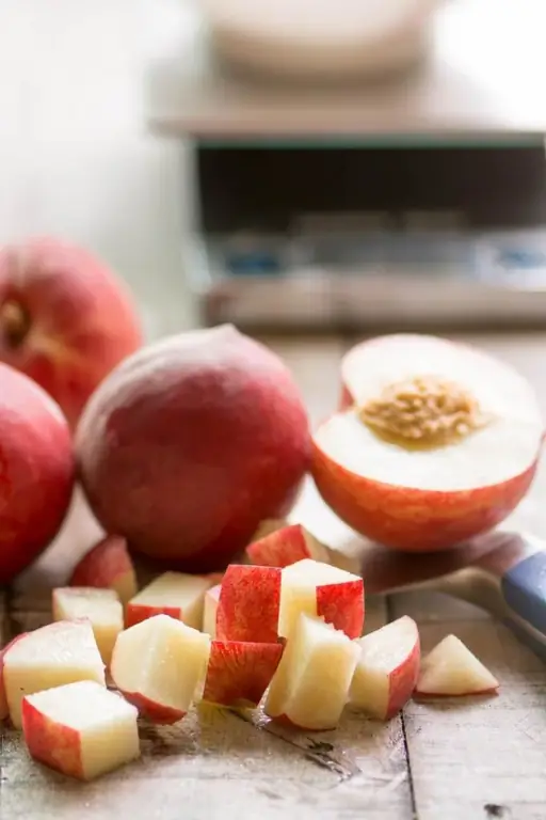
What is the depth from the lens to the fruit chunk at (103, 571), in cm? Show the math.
Opposite edges: (74, 568), (137, 591)
Real size across the view ≈ 2.0 cm
Size in pixels = √((137 − 74)² + (591 − 568)²) = 67 px
Focal length ≈ 2010 px
Distance from the camera = focal length × real size / size in pixels = 2010 × 2.0 / 67 = 60.0 cm
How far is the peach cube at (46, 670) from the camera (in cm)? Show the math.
Opposite edges: (5, 692), (97, 646)
Real size across the view ≈ 2.8 cm
Size in pixels = √((97 − 5)² + (692 − 646)²) = 103 px
Distance from the camera = focal length × real size / size in pixels = 2010 × 2.8 / 103 = 54.6 cm
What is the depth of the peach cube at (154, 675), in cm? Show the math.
Opposite edges: (186, 625), (141, 714)
Real size across the view ≈ 2.7 cm
Size in pixels = √((186 − 141)² + (714 − 625)²) = 100 px
Distance from the camera = focal length × real size / size in pixels = 2010 × 2.7 / 100 = 54.3 cm
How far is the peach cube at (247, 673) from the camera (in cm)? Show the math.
Opposite edges: (206, 668), (276, 668)
Real size across the view ≈ 1.9 cm
Size in pixels = 276 − 206 = 70 px
Distance from the camera = focal length × real size / size in pixels = 2010 × 1.9 / 70 = 54.6 cm
